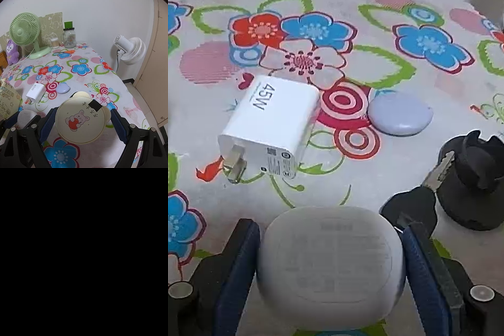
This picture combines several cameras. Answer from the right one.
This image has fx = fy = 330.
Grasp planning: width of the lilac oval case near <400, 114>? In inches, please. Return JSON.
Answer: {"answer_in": 1.8}
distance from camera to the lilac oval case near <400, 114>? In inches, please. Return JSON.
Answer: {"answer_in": 8.8}
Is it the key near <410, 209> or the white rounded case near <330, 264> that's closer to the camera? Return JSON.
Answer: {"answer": "white rounded case"}
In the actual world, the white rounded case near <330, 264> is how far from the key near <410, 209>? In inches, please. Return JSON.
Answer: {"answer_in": 3.5}
